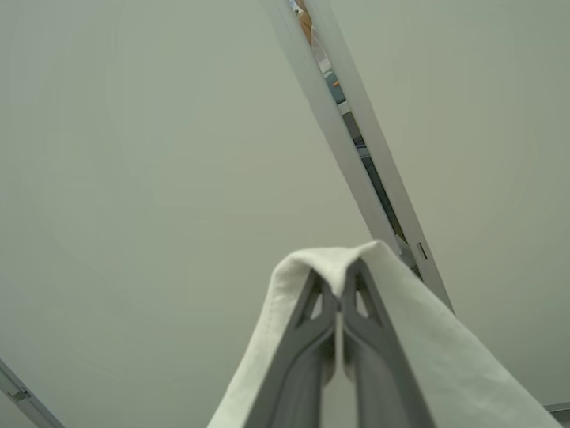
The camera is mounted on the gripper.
From the look of it, the spot at pixel (128, 414) is ninety-seven centimetres from the camera.
The distance from the camera to the spot at pixel (24, 55) is seventy-two centimetres.
In camera coordinates, the spot at pixel (134, 176) has a depth of seventy-five centimetres.
The spot at pixel (274, 84) lies at roughly sixty-three centimetres from the camera.
Between the spot at pixel (398, 171) and the spot at pixel (54, 92), the nearer to the camera turns out to be the spot at pixel (398, 171).
